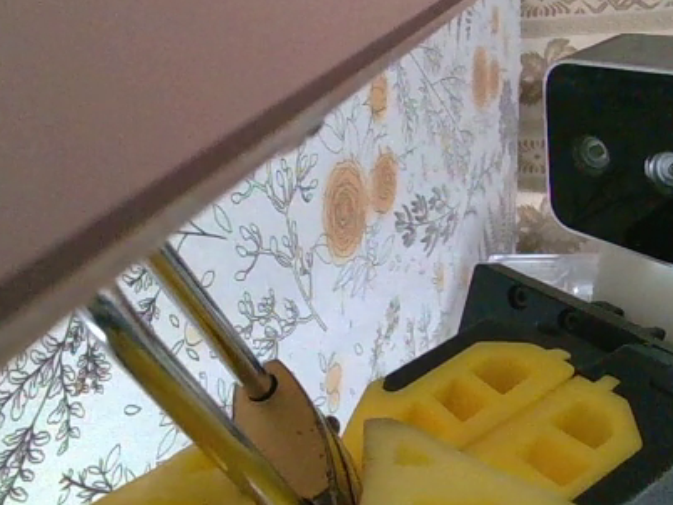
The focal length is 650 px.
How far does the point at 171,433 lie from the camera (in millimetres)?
169

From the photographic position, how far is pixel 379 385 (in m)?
0.139

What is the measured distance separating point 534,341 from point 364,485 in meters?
0.083

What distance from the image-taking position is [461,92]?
0.390m

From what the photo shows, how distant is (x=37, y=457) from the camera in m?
0.131

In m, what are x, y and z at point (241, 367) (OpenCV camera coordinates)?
(-0.013, 0.016, 0.089)

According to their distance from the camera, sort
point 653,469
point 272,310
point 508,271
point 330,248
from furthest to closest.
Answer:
point 330,248, point 272,310, point 508,271, point 653,469

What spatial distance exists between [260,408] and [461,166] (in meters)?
0.331

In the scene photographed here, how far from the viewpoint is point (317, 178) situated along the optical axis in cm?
23.1

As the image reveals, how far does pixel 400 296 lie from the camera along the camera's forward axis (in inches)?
12.63

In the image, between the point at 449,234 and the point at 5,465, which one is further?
the point at 449,234

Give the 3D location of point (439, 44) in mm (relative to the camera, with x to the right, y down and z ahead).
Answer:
(55, -112, 345)

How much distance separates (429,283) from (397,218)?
0.065m

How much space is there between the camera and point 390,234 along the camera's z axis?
302mm

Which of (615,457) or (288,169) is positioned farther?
(288,169)

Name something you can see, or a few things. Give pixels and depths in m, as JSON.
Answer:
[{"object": "padlock", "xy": [303, 447], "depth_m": 0.085}]

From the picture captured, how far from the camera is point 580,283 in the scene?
0.445 m
